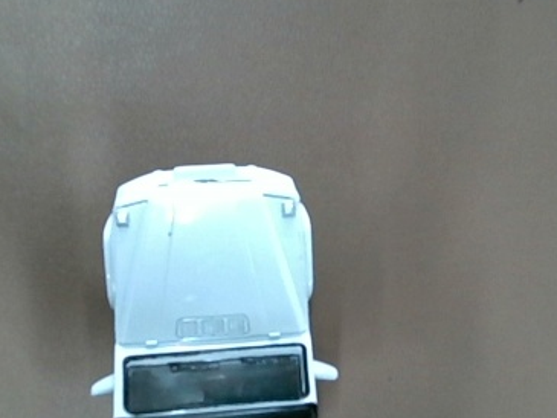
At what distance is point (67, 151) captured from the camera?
155mm

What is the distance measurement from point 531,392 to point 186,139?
130 millimetres

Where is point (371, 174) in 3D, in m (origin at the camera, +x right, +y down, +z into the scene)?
(0.026, -0.009, 0.169)

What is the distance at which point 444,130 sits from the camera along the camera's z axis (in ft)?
0.56

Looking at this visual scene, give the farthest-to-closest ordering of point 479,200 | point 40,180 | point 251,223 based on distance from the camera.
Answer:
point 479,200 → point 40,180 → point 251,223

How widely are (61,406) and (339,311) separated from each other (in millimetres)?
82

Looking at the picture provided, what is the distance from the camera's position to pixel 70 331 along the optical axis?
158 mm

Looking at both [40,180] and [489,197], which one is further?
[489,197]

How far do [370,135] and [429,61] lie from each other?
1.04 inches

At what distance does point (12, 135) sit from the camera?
0.499 feet

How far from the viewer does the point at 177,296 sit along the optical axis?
0.13 metres

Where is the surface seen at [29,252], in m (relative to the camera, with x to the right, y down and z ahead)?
(-0.066, 0.012, 0.155)

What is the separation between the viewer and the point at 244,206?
0.13m

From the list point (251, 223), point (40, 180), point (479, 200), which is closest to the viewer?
point (251, 223)

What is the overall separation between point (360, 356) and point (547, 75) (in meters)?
0.10

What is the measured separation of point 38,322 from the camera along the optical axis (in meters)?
0.16

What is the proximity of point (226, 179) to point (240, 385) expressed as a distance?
4.6 cm

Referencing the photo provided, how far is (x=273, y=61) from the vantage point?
0.531ft

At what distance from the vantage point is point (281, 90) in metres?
0.16

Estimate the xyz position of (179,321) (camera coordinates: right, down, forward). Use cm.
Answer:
(-2.2, 2.5, 12.9)

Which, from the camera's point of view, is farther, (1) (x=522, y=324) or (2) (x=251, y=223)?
(1) (x=522, y=324)

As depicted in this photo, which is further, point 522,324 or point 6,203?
point 522,324

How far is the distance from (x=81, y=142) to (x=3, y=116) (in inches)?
0.81
